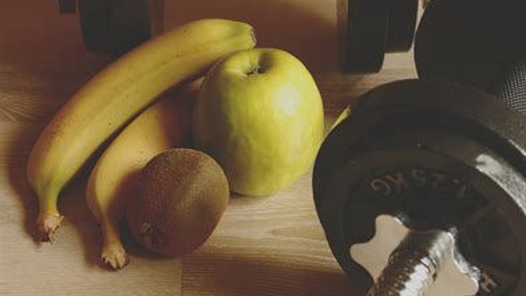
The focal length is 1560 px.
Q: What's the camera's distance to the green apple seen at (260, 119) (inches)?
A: 33
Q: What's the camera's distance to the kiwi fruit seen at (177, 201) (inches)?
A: 32
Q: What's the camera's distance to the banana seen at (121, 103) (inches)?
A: 35
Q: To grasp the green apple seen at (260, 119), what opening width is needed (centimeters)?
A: 8
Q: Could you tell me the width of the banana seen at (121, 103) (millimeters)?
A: 32
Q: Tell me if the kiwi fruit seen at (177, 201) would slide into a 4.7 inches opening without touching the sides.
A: yep
